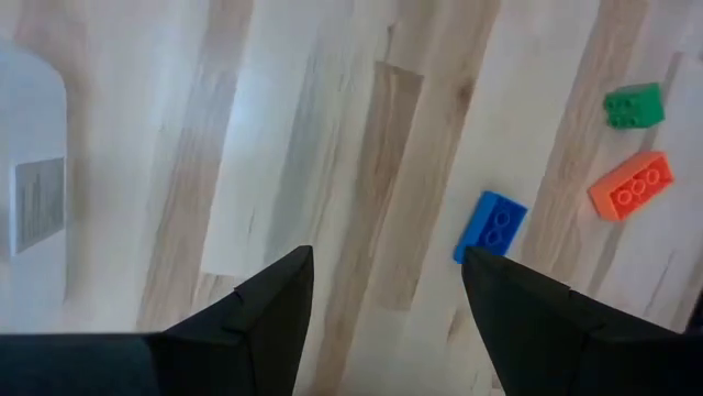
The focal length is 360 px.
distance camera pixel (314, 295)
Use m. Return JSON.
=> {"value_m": 0.288}
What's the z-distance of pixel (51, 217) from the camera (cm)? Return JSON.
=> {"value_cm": 22.1}
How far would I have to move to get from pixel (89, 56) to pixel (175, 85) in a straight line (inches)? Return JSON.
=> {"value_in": 2.1}
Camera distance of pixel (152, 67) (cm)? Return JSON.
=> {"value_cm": 23.2}
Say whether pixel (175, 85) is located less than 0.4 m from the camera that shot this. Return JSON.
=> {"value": true}
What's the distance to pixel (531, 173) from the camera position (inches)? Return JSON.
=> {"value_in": 12.0}
